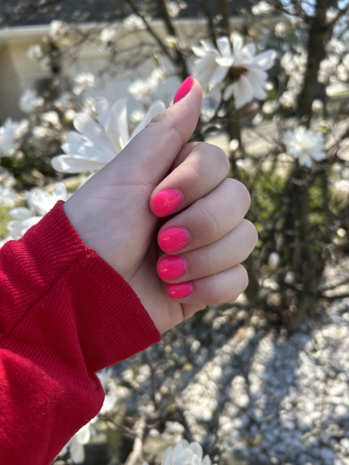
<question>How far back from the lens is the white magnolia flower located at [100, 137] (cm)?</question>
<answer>31.8</answer>
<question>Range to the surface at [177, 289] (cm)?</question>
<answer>29.4</answer>
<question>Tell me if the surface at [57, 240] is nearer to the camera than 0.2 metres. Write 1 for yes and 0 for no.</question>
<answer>0</answer>
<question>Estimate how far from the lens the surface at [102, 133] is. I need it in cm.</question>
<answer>31.7</answer>
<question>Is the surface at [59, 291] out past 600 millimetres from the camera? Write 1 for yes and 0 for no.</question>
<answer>0</answer>
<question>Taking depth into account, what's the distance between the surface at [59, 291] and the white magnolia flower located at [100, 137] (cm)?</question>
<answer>10.1</answer>
